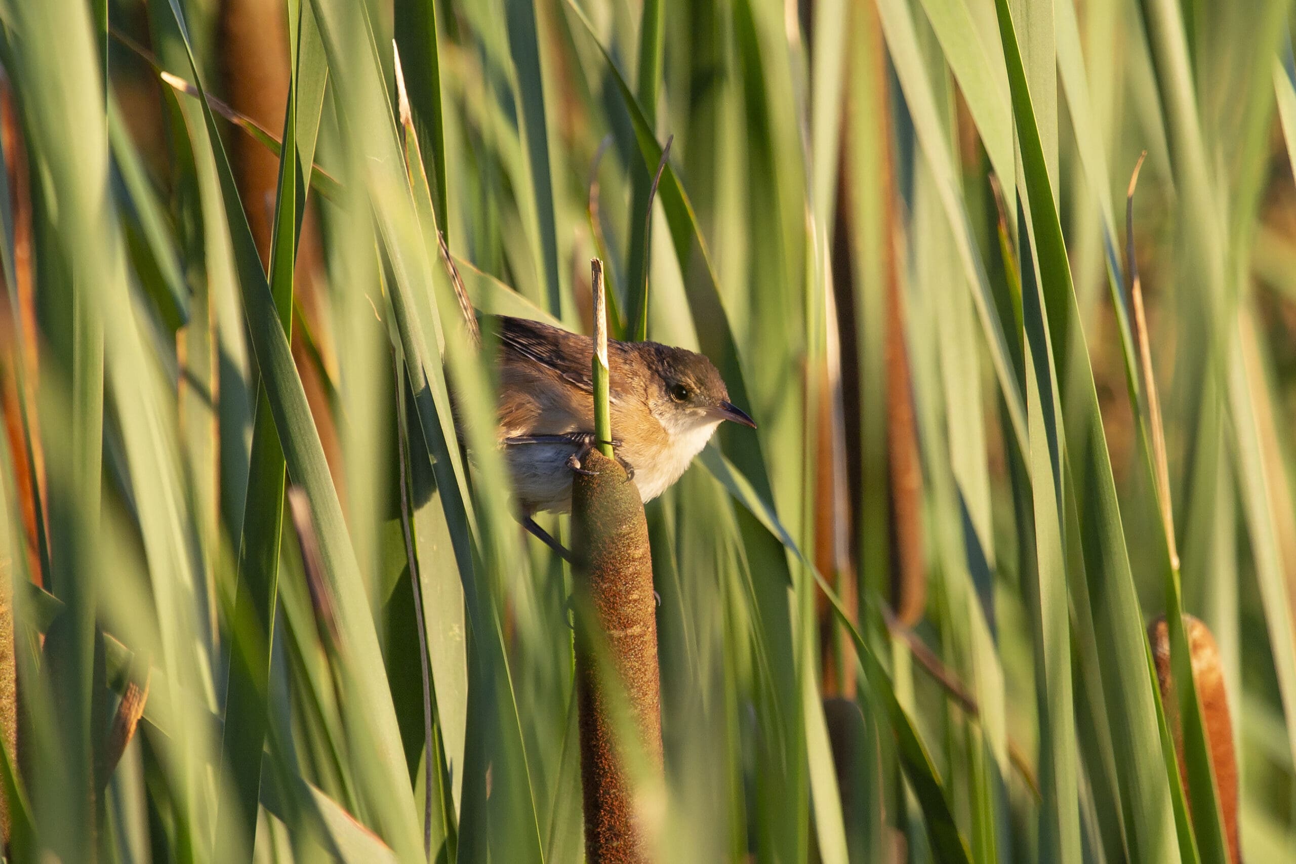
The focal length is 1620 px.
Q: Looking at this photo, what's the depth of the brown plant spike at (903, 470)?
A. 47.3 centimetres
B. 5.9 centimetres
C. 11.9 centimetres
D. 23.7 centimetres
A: A. 47.3 centimetres
